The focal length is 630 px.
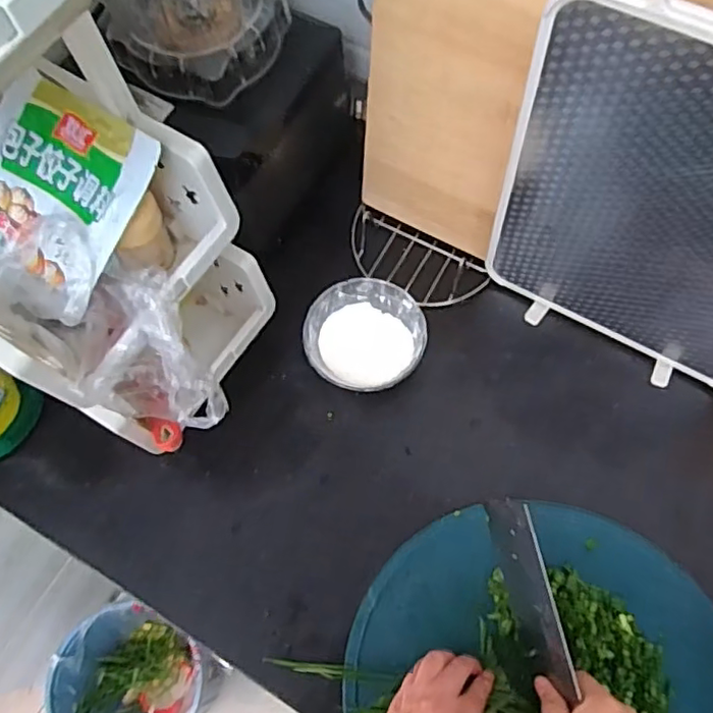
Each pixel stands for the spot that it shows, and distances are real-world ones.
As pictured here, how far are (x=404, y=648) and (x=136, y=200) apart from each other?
43.6 centimetres

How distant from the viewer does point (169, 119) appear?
57.8cm

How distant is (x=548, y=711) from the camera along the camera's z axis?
1.477 ft

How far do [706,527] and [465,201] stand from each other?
0.406m

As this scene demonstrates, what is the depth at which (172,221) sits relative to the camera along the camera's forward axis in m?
0.544

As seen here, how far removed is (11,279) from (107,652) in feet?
2.896

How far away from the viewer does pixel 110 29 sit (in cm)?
60.4

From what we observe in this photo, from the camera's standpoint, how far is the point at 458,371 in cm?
66.4

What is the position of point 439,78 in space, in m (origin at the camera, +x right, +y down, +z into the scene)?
(0.076, -0.244, 0.567)

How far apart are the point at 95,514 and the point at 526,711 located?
44.3 cm

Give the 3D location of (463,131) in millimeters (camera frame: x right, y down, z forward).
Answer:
(103, -209, 597)

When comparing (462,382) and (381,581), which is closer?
(381,581)

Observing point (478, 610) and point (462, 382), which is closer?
point (478, 610)

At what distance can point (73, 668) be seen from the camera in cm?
103.0

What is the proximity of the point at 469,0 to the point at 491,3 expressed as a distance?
18mm

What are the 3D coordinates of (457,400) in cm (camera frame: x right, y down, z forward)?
(10.8, 4.9, 65.0)

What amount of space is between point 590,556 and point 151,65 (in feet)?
1.972

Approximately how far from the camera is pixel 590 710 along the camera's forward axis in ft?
1.420

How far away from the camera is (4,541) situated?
2.963 feet

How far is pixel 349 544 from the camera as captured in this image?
0.599 metres
